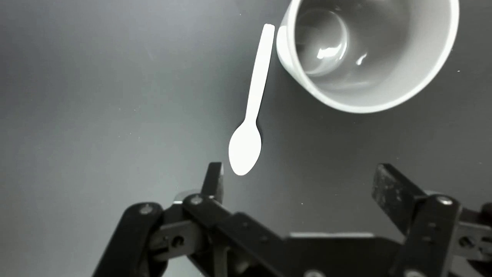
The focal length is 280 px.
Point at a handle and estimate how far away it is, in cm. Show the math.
Pixel: (263, 54)
Opposite edges: (250, 121), (269, 24)
Apparent size = √((269 − 250)² + (121 − 24)²) = 99 px
Physical size ≈ 9.2 cm
Depth = focal length × physical size / apparent size = 280 × 9.2 / 99 = 26.0 cm
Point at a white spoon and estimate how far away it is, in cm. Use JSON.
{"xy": [245, 143], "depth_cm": 28.9}
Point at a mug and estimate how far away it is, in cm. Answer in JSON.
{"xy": [364, 48], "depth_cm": 24.4}
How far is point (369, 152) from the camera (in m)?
0.297
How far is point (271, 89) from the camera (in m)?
0.276
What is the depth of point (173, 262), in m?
0.337
